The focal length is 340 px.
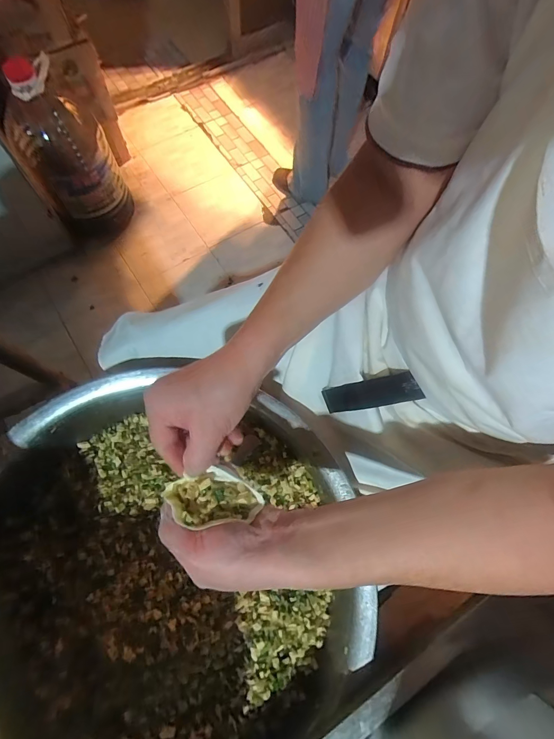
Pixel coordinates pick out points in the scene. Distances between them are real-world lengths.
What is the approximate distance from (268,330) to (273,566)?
0.184 metres

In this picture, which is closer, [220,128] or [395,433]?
[395,433]

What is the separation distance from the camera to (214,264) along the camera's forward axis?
127.4cm

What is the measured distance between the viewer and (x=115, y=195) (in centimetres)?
115.3

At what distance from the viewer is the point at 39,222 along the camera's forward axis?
3.551ft

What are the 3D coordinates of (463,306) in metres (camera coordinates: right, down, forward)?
(0.125, -0.042, 0.233)

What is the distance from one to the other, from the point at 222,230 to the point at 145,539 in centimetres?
116.2

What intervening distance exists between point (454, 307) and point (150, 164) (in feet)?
4.874

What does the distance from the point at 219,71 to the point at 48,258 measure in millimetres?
1127

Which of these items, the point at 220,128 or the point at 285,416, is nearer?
the point at 285,416

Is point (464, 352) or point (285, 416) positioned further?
point (285, 416)

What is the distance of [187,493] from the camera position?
0.301 meters

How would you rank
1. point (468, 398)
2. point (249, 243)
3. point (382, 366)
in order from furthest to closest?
1. point (249, 243)
2. point (382, 366)
3. point (468, 398)

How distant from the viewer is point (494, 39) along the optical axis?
185 millimetres

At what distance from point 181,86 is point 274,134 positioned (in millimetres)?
450

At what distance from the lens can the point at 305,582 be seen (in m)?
0.252

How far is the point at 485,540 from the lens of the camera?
24.0cm

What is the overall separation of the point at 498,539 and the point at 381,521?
0.258 feet

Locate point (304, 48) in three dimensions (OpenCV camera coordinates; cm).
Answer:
(7.7, -89.1, 97.9)

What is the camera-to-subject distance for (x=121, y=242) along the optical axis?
123.8 centimetres

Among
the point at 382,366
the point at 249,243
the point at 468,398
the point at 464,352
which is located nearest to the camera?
the point at 464,352

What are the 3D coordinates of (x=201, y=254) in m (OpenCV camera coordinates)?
(-0.285, -0.429, 1.296)

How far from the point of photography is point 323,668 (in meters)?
0.396
